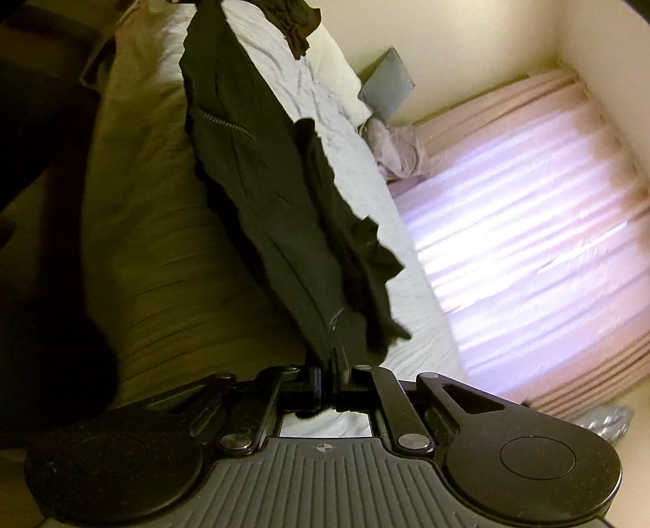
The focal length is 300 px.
Input: Point to a grey pillow.
Output: (386, 87)
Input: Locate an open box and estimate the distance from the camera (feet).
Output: I can't spot any open box.
Input: Estimate how far from the lens the spot at pixel (424, 71) is.
Output: Somewhere near 5.3 feet.
Input: Camera distance of the spot at pixel (470, 100)?
Output: The depth is 6.1 feet.
